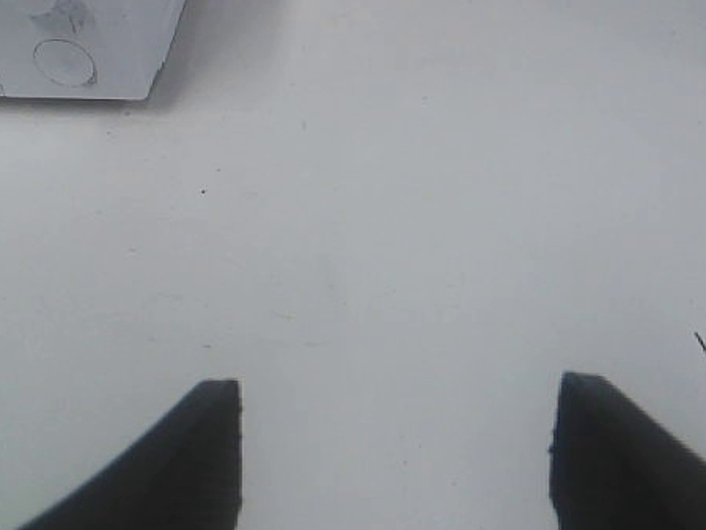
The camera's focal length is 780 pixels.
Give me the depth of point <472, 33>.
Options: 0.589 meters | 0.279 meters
0.589 meters
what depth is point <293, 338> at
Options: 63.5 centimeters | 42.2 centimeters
42.2 centimeters
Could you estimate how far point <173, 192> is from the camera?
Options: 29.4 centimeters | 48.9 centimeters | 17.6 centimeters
48.9 centimeters
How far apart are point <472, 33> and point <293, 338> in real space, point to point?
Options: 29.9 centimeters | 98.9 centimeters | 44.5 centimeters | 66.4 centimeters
29.9 centimeters
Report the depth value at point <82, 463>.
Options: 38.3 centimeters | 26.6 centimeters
38.3 centimeters
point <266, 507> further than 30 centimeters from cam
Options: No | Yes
Yes
